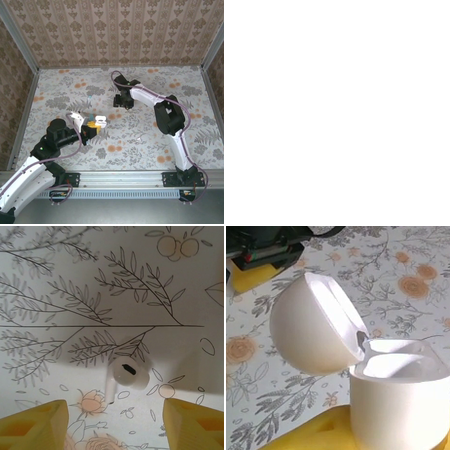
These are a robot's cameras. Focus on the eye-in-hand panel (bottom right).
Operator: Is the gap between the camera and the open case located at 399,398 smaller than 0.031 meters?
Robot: No
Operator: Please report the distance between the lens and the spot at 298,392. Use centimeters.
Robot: Around 35.0 centimeters
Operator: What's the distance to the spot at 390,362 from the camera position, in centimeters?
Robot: Around 7.9 centimeters
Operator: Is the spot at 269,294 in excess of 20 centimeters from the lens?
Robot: Yes
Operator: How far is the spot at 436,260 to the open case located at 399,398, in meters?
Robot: Around 0.474 meters
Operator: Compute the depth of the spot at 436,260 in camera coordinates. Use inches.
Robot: Around 20.1 inches
